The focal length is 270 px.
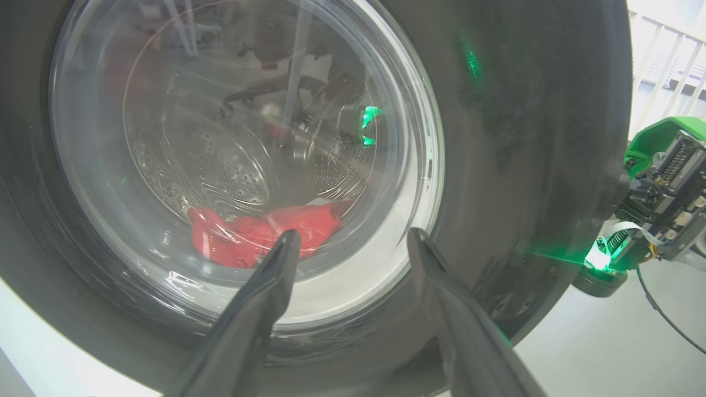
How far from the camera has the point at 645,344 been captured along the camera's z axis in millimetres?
725
